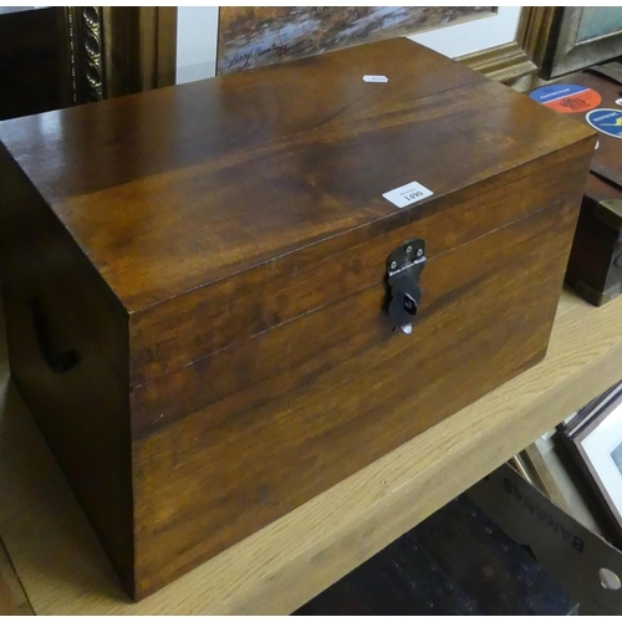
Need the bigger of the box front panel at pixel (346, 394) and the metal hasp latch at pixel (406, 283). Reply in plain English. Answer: The bigger one is the box front panel.
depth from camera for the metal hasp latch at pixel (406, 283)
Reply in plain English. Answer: Roughly 1.17 metres from the viewpoint.
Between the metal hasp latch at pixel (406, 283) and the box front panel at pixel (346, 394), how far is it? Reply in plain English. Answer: ~0.13 metres
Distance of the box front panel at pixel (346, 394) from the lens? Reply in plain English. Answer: Approximately 1.21 metres.
